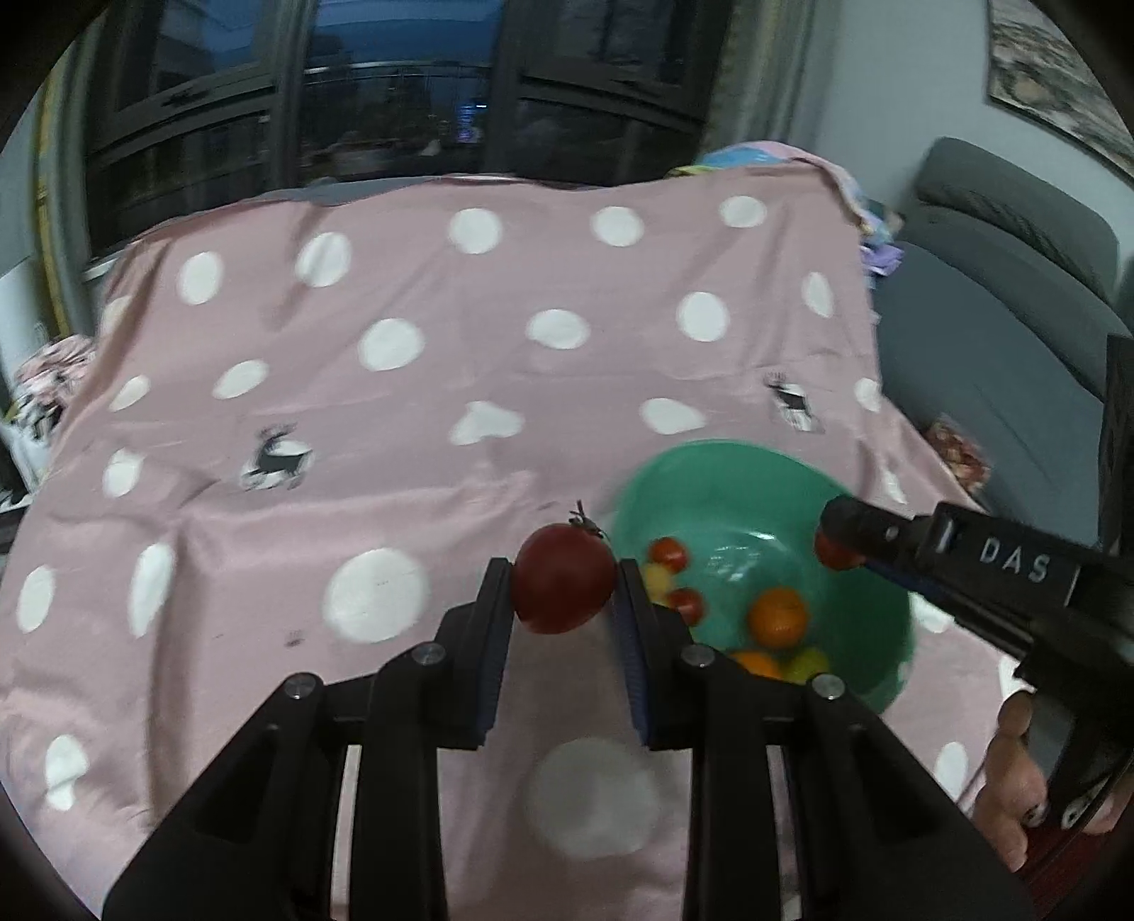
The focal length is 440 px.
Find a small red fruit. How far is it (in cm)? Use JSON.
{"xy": [565, 574], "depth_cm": 10.8}
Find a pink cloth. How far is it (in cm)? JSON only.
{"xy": [324, 411], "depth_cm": 37.9}
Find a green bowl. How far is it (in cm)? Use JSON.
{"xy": [742, 506], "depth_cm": 31.9}
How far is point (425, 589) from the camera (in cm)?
26.6
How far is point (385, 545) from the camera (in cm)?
28.4
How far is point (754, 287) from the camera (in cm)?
52.5
